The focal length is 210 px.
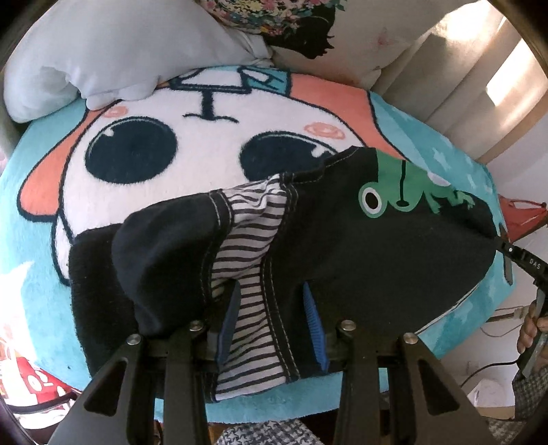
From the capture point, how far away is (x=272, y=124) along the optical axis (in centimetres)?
19.6

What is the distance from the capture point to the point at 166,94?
0.187 m

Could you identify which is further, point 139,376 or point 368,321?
point 368,321

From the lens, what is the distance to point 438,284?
0.521ft

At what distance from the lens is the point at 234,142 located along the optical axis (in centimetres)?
17.8

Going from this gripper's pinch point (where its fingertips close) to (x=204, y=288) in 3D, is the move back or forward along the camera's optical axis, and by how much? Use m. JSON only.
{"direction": "back", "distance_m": 0.040}

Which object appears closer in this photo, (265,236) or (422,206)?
(265,236)

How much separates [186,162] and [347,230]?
14.1 centimetres

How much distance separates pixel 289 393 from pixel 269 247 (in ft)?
0.345

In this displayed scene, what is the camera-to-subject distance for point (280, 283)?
124 mm

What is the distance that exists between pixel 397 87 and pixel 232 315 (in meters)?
0.448

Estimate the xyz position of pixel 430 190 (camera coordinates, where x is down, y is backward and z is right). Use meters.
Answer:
(-0.046, -0.189, 0.183)

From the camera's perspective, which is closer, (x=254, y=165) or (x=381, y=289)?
(x=381, y=289)

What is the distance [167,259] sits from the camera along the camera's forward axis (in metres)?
0.074

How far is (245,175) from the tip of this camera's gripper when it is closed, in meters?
0.091

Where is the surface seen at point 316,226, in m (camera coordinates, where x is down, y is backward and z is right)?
(-0.002, -0.142, 0.031)

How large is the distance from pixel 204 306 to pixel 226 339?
0.069 ft

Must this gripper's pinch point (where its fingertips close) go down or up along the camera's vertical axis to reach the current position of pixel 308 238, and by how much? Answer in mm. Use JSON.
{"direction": "up", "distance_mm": 29}

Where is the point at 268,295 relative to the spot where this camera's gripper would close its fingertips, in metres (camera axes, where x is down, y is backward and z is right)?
(0.004, 0.011, -0.002)

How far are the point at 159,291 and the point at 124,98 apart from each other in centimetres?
24.8

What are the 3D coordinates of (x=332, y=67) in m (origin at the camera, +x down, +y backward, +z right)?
(-0.231, -0.224, 0.086)

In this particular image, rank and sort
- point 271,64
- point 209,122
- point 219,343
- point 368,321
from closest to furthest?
point 219,343, point 368,321, point 209,122, point 271,64

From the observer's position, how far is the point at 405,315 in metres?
0.140

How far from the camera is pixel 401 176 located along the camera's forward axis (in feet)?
0.590

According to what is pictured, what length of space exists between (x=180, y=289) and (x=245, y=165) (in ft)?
0.399

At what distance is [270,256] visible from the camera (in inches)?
4.97

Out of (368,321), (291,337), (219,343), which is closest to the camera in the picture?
(219,343)
